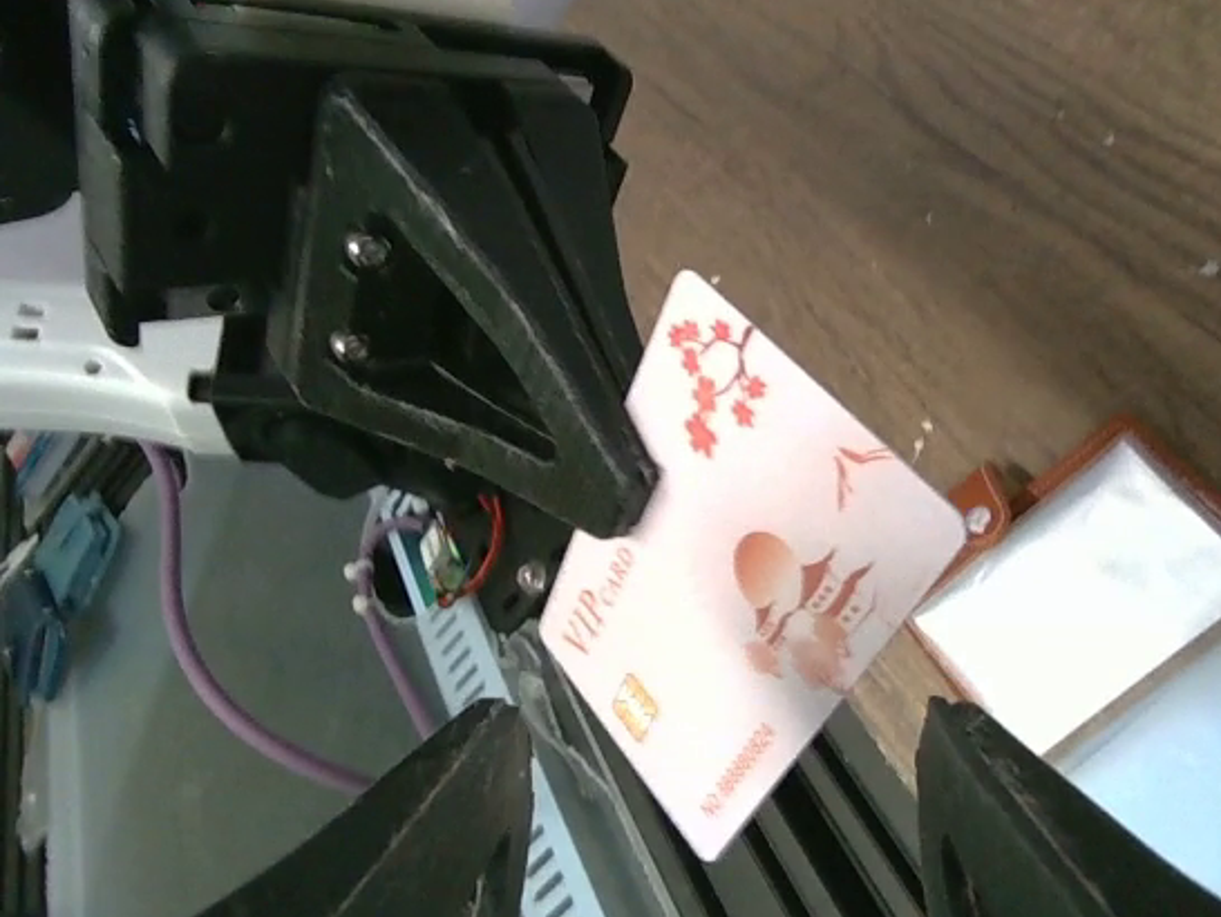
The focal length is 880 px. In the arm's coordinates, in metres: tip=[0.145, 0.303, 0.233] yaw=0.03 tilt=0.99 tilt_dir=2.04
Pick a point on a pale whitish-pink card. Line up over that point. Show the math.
Pale whitish-pink card: at (712, 631)
Spot straight below the gripper: (1122, 801)
Error right in the picture ≈ -0.019 m
Error up in the picture ≈ 0.020 m
Picture right, in the arm's axes = (cos(yaw), sin(yaw)) = (cos(0.03), sin(0.03)) = (1.000, 0.030)
Picture up, in the arm's axes = (-sin(yaw), cos(yaw)) = (-0.030, 1.000)
Move = error right * picture right + error up * picture up = -0.019 * (1.000, 0.030) + 0.020 * (-0.030, 1.000) = (-0.020, 0.019) m
Goal = tip + move = (0.145, 0.303) + (-0.020, 0.019) = (0.125, 0.322) m
Distance to move = sqrt((-0.020)^2 + 0.019^2) = 0.028 m
Lined up already (within 0.02 m)? 0.028 >= 0.02, so no
